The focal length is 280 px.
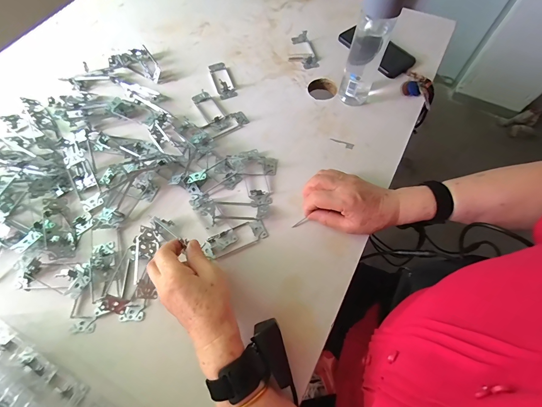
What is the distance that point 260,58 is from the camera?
60.6 centimetres

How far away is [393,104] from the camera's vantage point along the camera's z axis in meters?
0.536

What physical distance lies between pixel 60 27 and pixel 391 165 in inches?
31.59

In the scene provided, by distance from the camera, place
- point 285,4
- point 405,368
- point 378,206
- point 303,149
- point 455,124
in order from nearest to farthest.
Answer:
point 405,368, point 378,206, point 303,149, point 285,4, point 455,124

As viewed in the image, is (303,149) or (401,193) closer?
(401,193)

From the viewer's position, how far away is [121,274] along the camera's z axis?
1.359ft

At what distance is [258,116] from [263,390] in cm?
43.9

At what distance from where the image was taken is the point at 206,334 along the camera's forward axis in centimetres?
30.7

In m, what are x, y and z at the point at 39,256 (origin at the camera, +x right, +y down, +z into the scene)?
(-0.341, 0.078, 0.410)

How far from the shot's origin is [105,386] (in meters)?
0.352

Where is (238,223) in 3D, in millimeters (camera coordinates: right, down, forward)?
(-51, 32, 443)

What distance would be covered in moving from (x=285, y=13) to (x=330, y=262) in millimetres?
596

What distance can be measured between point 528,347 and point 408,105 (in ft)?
1.503

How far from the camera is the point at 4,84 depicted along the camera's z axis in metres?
0.606

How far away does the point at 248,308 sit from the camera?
0.402 metres

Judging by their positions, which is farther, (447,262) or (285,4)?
(285,4)

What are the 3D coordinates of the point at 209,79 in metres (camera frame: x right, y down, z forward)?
(-0.129, -0.261, 0.585)

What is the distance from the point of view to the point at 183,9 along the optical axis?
0.682 m

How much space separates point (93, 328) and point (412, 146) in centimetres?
142.1

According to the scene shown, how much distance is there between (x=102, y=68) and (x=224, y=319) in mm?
588

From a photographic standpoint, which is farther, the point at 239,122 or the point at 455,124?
the point at 455,124

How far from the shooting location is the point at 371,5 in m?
0.382

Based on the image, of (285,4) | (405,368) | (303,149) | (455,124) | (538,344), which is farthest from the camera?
(455,124)
